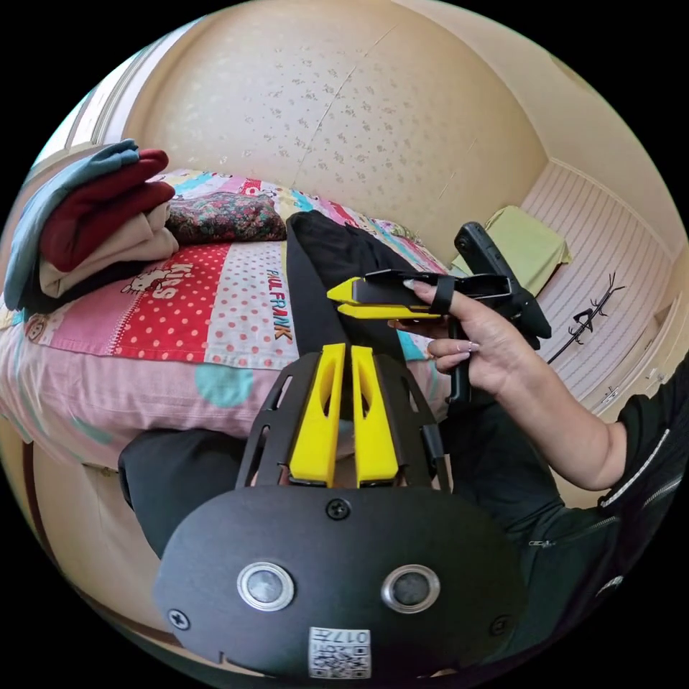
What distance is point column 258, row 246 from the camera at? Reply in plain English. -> In camera coordinates, point column 258, row 246 has a depth of 44.7 centimeters.
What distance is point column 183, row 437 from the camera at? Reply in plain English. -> In camera coordinates, point column 183, row 437 has a depth of 17.1 centimeters.
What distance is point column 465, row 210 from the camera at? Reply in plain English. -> In camera coordinates, point column 465, row 210 has a depth of 180.4 centimeters.
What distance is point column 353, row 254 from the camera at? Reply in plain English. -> In camera coordinates, point column 353, row 254 has a depth of 70.6 centimeters.
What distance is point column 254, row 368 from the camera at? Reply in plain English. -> In camera coordinates, point column 254, row 368 has a depth of 23.2 centimeters.
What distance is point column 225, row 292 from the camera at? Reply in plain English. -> In camera coordinates, point column 225, row 292 has a depth of 28.4 centimeters.
